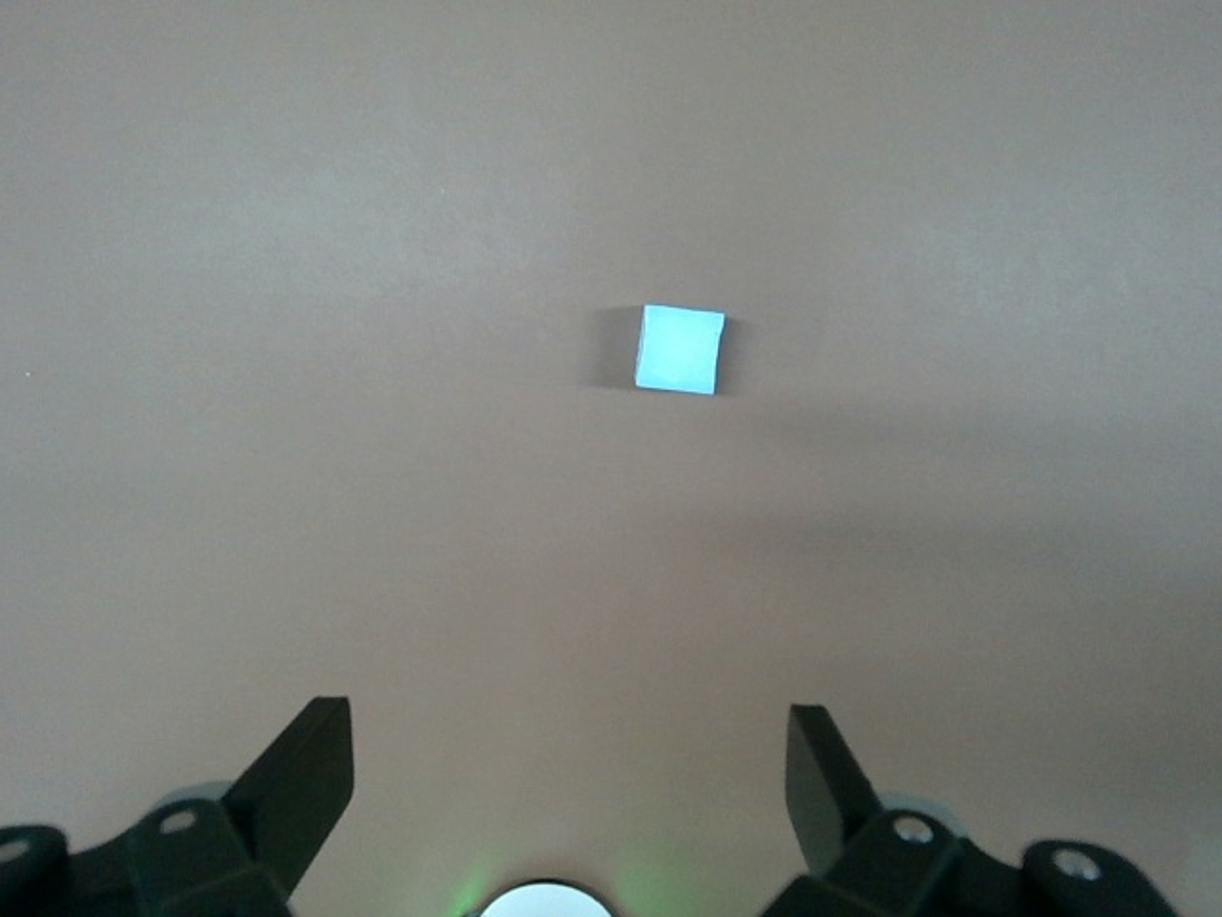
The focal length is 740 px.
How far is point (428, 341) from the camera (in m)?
0.612
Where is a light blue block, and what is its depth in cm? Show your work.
Pixel: (680, 339)
Endpoints: (675, 391), (685, 308)
Apparent span = √((685 − 675)² + (391 − 308)²) = 84 px
Real span ≈ 6.4 cm
Distance = focal length × real span / apparent span = 740 × 6.4 / 84 = 56.4 cm
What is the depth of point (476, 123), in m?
0.580
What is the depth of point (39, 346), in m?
0.615
